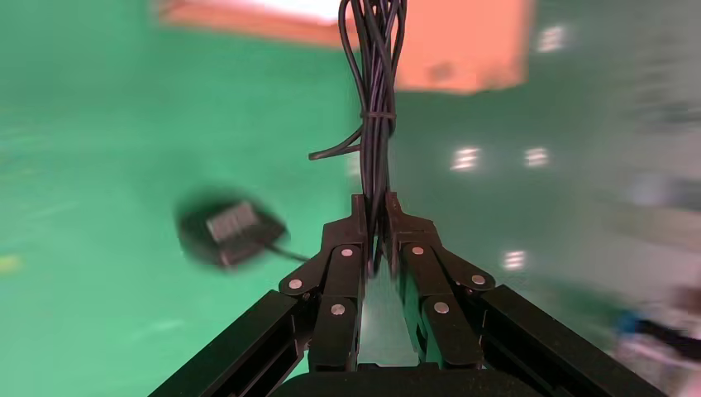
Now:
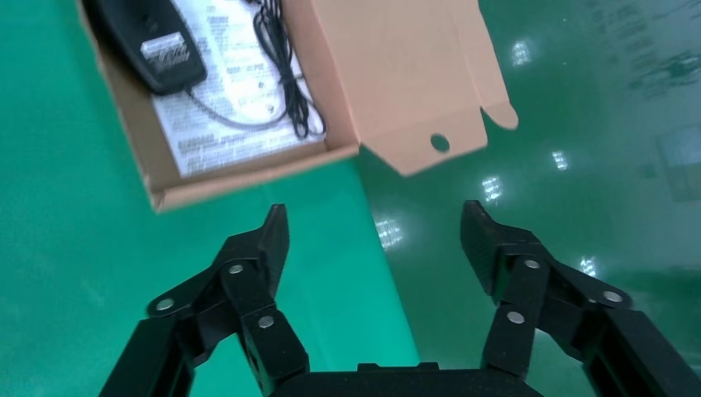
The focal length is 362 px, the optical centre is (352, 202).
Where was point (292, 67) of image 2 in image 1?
out of view
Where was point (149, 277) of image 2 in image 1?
[166, 81]
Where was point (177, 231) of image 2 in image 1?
[203, 47]
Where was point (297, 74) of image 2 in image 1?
out of view
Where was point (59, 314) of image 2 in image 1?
[75, 80]
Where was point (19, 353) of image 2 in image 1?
[33, 101]
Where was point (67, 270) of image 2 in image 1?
[90, 41]
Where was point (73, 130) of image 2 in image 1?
out of view
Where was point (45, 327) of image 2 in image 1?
[60, 87]
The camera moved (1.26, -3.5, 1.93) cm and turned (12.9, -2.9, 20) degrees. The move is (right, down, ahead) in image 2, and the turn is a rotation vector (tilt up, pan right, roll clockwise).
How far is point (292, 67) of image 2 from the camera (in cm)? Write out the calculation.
In image 1: out of view, so can't triangulate
Depth by eye ≈ 36.3 cm
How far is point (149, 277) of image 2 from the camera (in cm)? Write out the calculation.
In image 1: (166, 81)
Lens distortion: small
Without the rotation = (166, 81) rotated by (-12.9, 2.9, -20) degrees = (178, 230)
Parallax in y = 230 - 277 = -47 px
Pixels from centre = 230 - 202 = 28 px
Depth = (focal length · move down - pixels from centre · move ahead) / parallax = (362 · (-3.5) - 28 · 1.93) / (-47) = (-1267 - 54.04) / (-47) = -1321.04 / (-47) = 28.1 cm
